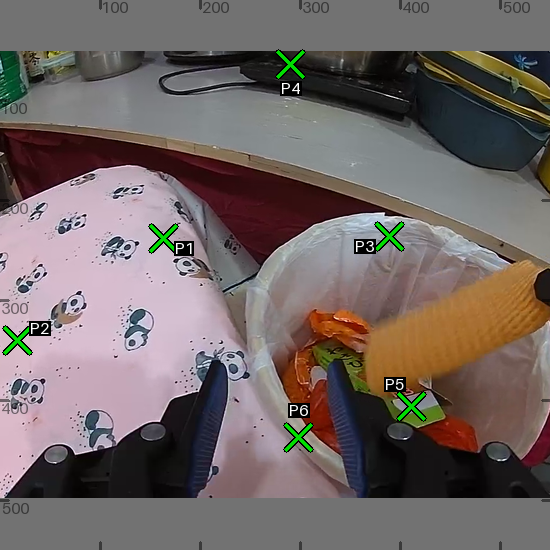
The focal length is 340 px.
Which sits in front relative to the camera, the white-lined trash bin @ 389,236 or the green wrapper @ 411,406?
the green wrapper
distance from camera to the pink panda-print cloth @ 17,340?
213 mm
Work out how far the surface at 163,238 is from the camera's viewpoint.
282 mm
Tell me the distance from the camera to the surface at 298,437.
170 mm
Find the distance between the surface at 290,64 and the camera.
478 mm
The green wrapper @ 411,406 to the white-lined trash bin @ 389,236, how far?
167 mm
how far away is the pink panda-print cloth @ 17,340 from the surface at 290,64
537 mm
